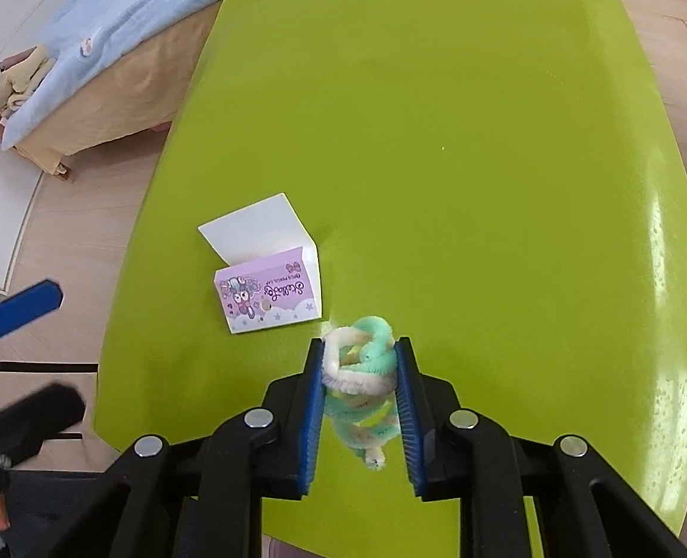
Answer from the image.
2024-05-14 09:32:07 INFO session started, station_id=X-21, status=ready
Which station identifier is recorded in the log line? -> Station X-21
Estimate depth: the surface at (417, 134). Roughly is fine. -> ~22 centimeters
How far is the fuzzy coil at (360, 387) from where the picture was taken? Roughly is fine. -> ~11 centimeters
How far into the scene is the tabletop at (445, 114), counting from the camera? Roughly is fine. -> ~21 centimeters
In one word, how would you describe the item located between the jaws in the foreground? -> Coil
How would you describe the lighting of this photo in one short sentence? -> The scene is brightly lit, with glossy reflections along the right side of the table.
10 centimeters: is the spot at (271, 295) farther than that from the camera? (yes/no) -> yes
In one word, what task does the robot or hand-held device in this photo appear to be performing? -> Grasping
